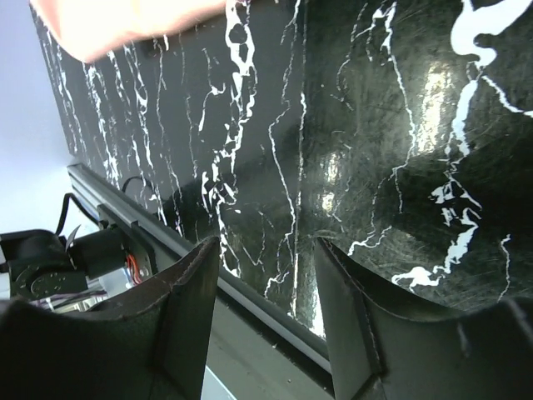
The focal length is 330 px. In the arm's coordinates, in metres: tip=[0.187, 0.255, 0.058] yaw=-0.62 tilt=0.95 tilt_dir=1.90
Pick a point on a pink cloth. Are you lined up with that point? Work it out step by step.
Pink cloth: at (89, 28)
Spot straight below the gripper: (330, 218)
Gap right in the picture ~ -0.211 m
Gap up in the picture ~ 0.110 m
Picture right, in the arm's axes = (cos(yaw), sin(yaw)) = (cos(-0.62), sin(-0.62)) = (0.814, -0.581)
Picture up, in the arm's axes = (-sin(yaw), cos(yaw)) = (0.581, 0.814)
Move = gap right * picture right + gap up * picture up = -0.211 * (0.814, -0.581) + 0.110 * (0.581, 0.814) = (-0.108, 0.212) m
Goal = tip + move = (0.187, 0.255) + (-0.108, 0.212) = (0.079, 0.467) m
Distance to move = sqrt((-0.108)**2 + 0.212**2) = 0.238 m
Lined up (within 0.02 m)? 0.238 >= 0.02, so no
